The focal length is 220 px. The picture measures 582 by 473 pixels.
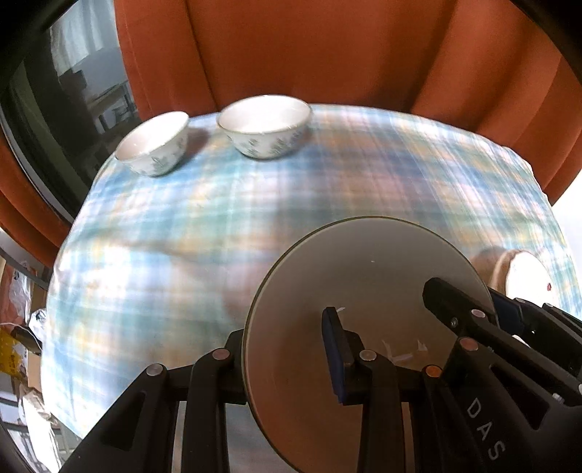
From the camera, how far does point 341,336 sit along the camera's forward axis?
88 millimetres

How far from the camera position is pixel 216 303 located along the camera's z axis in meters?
0.20

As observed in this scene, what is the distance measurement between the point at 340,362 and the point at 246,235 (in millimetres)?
189

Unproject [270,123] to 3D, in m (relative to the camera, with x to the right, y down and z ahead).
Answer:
(-0.033, -0.198, 0.296)

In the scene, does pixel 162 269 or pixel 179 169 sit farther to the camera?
pixel 179 169

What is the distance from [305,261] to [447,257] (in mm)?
75

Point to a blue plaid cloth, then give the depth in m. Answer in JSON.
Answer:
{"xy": [327, 175], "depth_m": 0.286}

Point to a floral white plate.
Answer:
[524, 277]

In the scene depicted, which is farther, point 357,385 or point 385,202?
point 385,202

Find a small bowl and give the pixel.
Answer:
[156, 144]

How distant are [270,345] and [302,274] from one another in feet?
0.12

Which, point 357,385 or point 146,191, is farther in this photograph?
point 146,191

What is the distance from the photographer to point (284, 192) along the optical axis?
0.885 ft

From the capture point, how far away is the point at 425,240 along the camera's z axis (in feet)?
0.33

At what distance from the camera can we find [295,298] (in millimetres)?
104

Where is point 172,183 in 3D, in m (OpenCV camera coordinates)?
(-0.176, -0.103, 0.282)

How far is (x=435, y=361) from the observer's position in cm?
10.5

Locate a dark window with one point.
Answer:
[73,91]

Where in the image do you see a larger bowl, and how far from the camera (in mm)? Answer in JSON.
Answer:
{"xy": [266, 126], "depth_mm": 299}

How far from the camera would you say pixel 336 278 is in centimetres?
11.6

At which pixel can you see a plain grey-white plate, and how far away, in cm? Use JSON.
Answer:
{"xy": [364, 291], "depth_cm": 12.1}

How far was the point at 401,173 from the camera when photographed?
295mm

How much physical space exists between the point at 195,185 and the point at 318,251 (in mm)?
246
